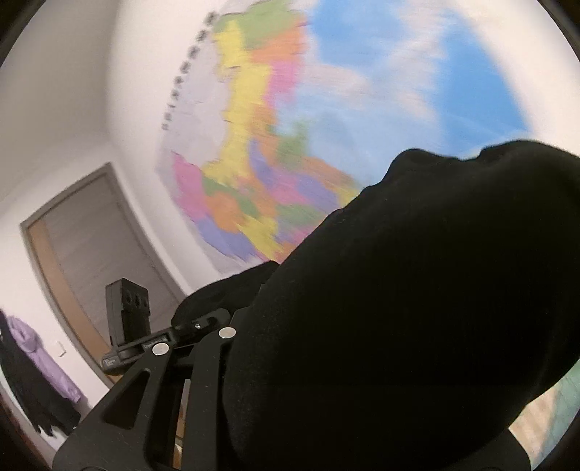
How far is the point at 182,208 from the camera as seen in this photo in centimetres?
67.1

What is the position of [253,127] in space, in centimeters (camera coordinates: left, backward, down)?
(5.9, -32.7, -17.3)

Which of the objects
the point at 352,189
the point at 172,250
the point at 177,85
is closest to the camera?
the point at 352,189

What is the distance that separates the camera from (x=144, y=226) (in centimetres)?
115.9

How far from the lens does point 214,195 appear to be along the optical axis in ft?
1.662

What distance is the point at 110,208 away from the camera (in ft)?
3.608

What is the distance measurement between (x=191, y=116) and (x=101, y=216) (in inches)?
47.98

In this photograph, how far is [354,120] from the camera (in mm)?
231

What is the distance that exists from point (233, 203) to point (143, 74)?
1.678ft

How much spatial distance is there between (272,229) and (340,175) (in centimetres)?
19.8

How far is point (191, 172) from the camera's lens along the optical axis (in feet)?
1.700

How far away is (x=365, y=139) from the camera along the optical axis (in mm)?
237

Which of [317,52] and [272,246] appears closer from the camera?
[317,52]

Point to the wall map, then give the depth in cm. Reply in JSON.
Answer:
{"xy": [253, 152], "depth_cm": 35.6}

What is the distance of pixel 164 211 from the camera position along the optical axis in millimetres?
811

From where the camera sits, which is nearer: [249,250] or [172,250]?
[249,250]

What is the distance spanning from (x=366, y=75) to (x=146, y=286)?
152.5cm

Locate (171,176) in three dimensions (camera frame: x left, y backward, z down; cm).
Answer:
(36.8, -60.2, -18.1)
